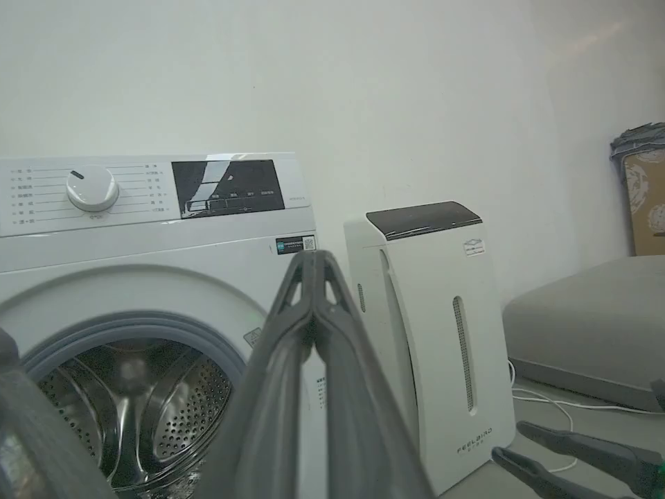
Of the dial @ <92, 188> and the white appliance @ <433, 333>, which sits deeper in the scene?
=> white appliance
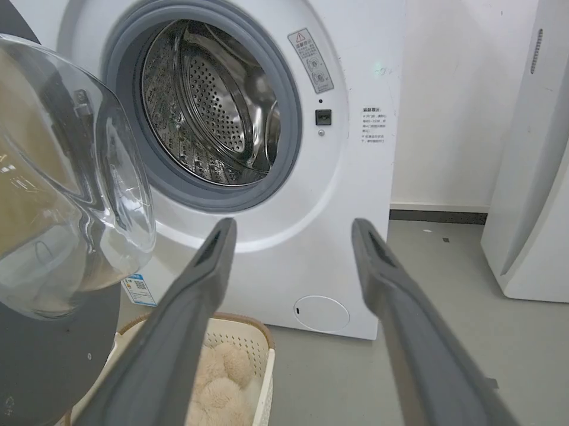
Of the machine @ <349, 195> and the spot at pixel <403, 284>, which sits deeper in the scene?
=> machine @ <349, 195>
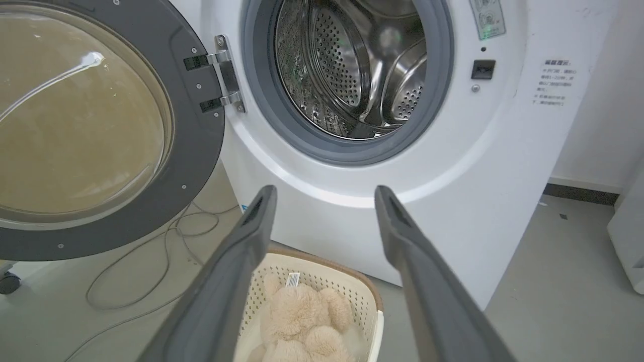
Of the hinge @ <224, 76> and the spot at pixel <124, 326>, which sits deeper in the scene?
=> spot at pixel <124, 326>
